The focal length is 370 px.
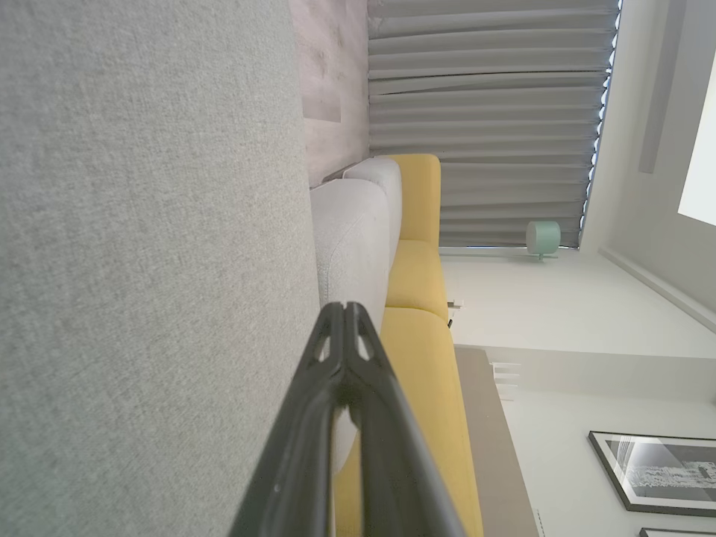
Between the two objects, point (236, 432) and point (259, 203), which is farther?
point (259, 203)

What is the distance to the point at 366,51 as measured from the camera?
3.210 m

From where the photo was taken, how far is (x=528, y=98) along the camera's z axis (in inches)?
128.79

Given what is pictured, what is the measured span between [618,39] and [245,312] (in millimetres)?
3870

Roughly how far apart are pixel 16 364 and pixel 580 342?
7.567ft

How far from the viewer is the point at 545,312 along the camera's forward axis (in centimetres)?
232.4

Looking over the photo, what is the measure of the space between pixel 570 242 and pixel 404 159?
1.908m

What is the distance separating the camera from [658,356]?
5.988 feet

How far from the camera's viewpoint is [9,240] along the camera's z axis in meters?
0.095

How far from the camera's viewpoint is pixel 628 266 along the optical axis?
2976 mm

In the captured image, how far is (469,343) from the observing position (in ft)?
6.570

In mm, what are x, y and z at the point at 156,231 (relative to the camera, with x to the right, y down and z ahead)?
(-86, -16, 152)

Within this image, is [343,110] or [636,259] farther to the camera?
[636,259]

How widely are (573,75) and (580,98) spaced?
0.202 m

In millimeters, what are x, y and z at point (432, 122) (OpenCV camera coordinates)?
(680, -1346, 3441)

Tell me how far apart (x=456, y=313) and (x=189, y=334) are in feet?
7.592

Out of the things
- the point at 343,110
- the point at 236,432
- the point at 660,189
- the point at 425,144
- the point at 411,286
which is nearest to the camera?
the point at 236,432

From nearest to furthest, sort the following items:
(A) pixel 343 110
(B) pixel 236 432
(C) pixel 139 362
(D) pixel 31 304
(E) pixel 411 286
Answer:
(D) pixel 31 304 → (C) pixel 139 362 → (B) pixel 236 432 → (E) pixel 411 286 → (A) pixel 343 110

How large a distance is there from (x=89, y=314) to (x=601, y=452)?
194.4 centimetres

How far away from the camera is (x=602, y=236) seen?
3.400 metres

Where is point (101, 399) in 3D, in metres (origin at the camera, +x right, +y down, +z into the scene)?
(-0.093, 0.047, 0.124)

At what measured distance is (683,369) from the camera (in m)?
1.818

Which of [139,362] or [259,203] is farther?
[259,203]
